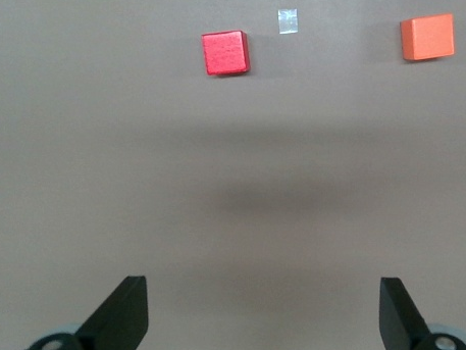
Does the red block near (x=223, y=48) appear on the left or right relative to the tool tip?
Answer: left
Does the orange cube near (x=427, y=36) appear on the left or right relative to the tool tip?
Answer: right
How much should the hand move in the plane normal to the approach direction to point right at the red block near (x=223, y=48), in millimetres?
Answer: left: 70 / up: 141
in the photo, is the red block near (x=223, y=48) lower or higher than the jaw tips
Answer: Higher
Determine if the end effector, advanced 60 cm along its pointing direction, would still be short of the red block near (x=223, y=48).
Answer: No
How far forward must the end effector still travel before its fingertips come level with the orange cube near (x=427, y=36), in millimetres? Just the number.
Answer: 324
